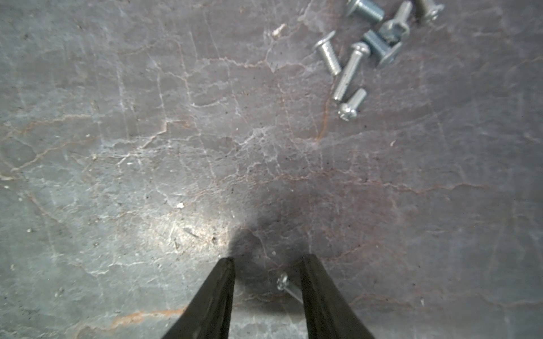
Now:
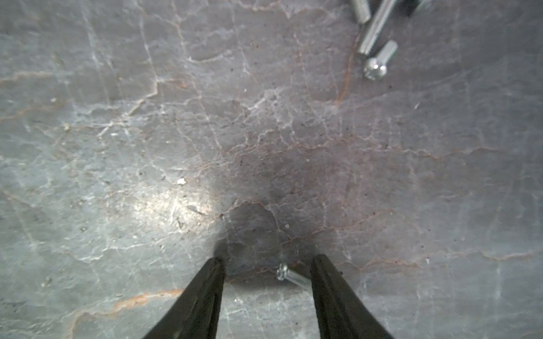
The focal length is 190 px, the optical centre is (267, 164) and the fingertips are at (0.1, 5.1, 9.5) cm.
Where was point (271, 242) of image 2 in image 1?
[259, 269]
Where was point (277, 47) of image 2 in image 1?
[264, 95]
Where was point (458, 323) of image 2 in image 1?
out of view
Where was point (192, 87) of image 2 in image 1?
[193, 127]
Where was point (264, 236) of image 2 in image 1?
[251, 261]
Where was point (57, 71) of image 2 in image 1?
[94, 114]
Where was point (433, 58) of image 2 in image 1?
[404, 101]
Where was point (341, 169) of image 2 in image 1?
[324, 199]
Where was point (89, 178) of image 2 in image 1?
[106, 199]
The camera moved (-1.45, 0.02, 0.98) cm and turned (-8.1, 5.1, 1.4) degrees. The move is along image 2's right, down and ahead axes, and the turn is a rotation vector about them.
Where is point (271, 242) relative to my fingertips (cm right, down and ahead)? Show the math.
In image 1: (259, 269)
Lens distortion: small
Without the rotation = (259, 269) rotated by (8.1, -5.1, -1.4) degrees = (245, 237)
Shift in x = 245 - 271 = -26 px
Pixels from centre = 245 - 267 = -22 px
Depth = (focal length × move right - pixels from centre × move ahead) / shift = (190 × (-1.45) - (-22) × 0.98) / (-26) = (-275.5 - (-21.56)) / (-26) = -253.94 / (-26) = 9.8 cm
Right of the camera ≈ 0.2 cm
Down from the camera ≈ 3.8 cm
From the fingertips = (right, down, depth) - fingertips = (0.2, 3.8, 9.8) - (0.1, 5.1, 9.5) = (0.1, -1.3, 0.3) cm
If I closed now, would that point be between the fingertips? maybe
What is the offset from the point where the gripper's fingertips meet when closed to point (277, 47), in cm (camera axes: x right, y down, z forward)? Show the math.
In image 1: (264, 95)
Lens distortion: small
Without the rotation = (264, 95) rotated by (8.1, -5.1, -1.4) degrees = (244, 62)
Shift in x = 244 - 277 = -33 px
Pixels from centre = 244 - 267 = -23 px
Depth = (focal length × move right - pixels from centre × move ahead) / shift = (190 × (-1.45) - (-23) × 0.98) / (-33) = (-275.5 - (-22.54)) / (-33) = -252.96 / (-33) = 7.7 cm
Right of the camera ≈ 0.4 cm
Down from the camera ≈ -4.4 cm
From the fingertips = (right, down, depth) - fingertips = (0.4, -4.4, 7.7) - (0.1, 5.1, 9.5) = (0.3, -9.5, -1.8) cm
If I closed now, would that point be between the fingertips? no
